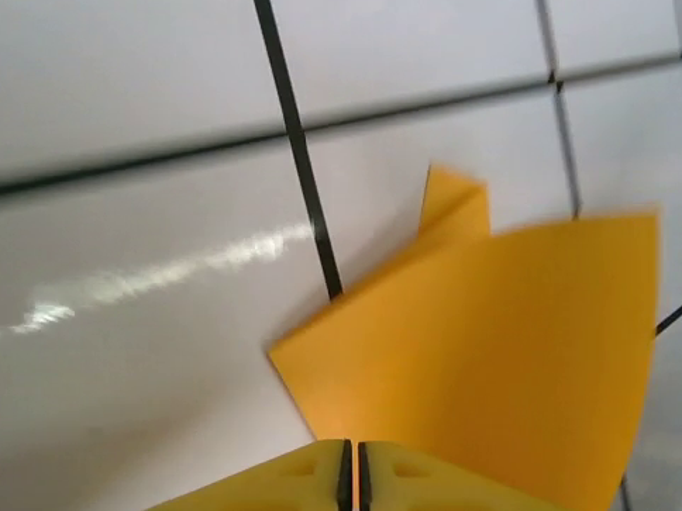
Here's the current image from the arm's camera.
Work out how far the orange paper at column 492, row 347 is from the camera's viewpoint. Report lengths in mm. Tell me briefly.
The camera sees the orange paper at column 492, row 347 at a depth of 147 mm.
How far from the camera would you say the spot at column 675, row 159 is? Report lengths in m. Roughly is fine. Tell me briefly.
The spot at column 675, row 159 is at a depth of 0.22 m.
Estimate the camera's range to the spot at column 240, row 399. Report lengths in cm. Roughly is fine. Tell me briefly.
From the viewpoint of this photo, the spot at column 240, row 399 is 11 cm away.
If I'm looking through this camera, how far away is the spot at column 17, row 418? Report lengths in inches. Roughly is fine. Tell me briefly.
The distance from the camera to the spot at column 17, row 418 is 3 in.
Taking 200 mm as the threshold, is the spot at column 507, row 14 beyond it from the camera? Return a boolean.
False
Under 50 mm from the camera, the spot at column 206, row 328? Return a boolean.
False
